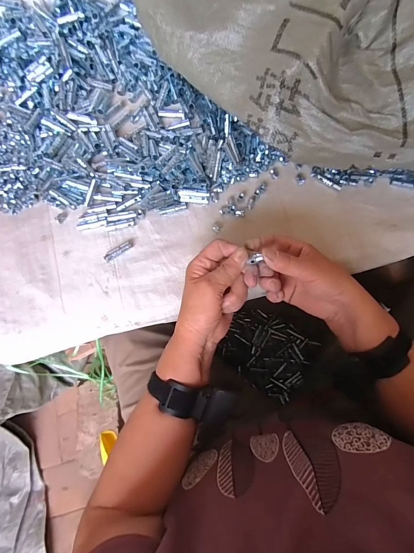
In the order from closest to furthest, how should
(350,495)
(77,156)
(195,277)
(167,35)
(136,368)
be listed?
(350,495)
(195,277)
(167,35)
(77,156)
(136,368)

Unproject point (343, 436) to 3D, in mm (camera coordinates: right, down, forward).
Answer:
(147, 171, 328)

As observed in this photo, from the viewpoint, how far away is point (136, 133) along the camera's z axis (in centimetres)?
48.5

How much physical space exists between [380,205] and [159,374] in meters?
0.40

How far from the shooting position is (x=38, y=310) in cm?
44.5

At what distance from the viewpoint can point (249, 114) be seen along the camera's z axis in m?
0.42

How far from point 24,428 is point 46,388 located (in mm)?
134

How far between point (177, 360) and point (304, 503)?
0.18m

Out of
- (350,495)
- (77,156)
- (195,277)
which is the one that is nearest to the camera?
(350,495)

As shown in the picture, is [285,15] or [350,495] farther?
[285,15]

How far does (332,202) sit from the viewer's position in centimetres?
46.2

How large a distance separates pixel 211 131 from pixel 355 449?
0.46 m

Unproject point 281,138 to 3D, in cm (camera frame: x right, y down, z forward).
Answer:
(10.2, -18.7, 41.9)

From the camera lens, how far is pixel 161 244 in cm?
46.3

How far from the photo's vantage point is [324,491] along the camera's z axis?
280 mm

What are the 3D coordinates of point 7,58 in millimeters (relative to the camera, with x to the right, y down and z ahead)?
(-302, -332, 498)

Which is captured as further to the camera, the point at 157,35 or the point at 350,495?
the point at 157,35

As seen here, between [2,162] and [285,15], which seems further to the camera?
[2,162]

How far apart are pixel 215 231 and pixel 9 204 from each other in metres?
0.30

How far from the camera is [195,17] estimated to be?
418mm

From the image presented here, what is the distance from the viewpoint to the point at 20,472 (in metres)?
0.83

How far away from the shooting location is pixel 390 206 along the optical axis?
1.501ft

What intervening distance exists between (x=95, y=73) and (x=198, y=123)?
7.20 inches
